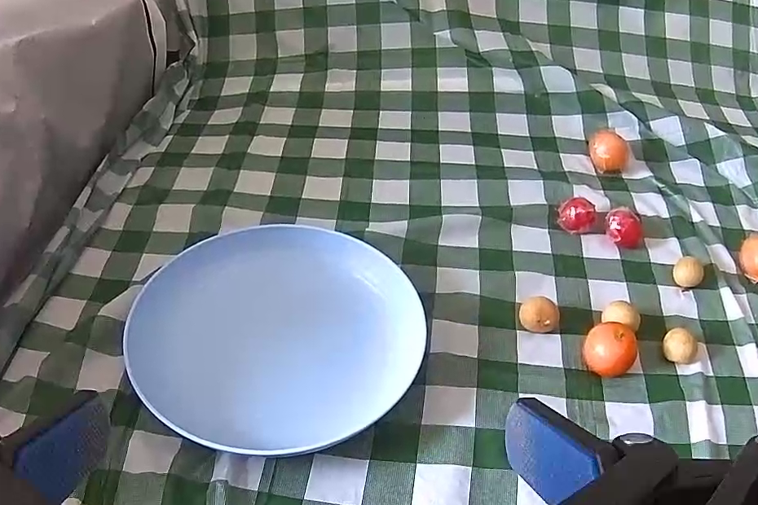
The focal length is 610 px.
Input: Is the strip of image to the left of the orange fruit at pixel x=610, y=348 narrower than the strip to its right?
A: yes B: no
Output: B
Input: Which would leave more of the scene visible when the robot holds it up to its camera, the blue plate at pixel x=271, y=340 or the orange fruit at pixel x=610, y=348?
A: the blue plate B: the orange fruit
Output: B
